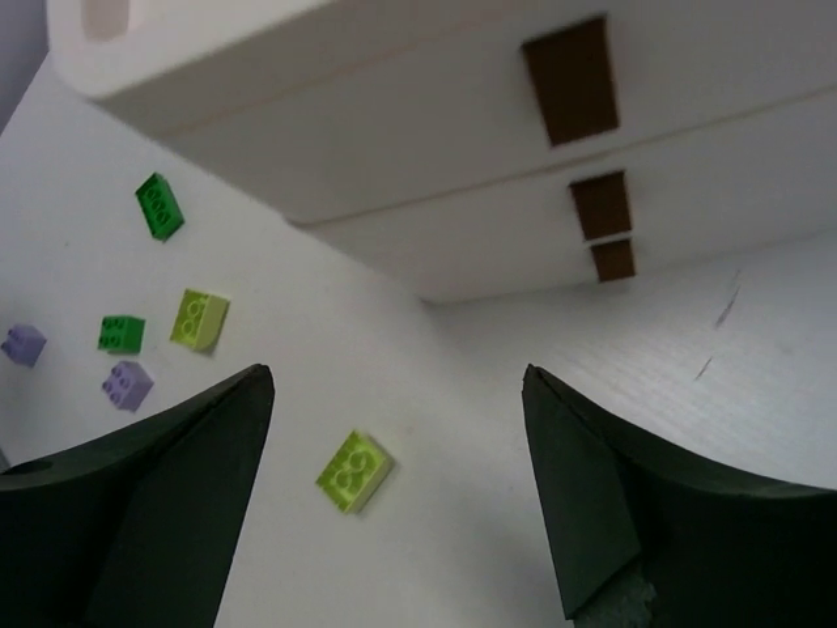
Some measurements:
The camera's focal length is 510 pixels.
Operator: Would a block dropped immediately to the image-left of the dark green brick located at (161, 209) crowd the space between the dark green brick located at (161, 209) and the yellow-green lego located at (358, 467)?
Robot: no
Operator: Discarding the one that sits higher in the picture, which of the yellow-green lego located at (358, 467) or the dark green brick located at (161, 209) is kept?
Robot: the yellow-green lego
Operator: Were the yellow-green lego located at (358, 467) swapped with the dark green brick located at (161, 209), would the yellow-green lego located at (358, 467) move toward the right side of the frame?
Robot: no
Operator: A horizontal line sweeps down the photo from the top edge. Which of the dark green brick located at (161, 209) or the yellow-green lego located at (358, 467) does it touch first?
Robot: the dark green brick
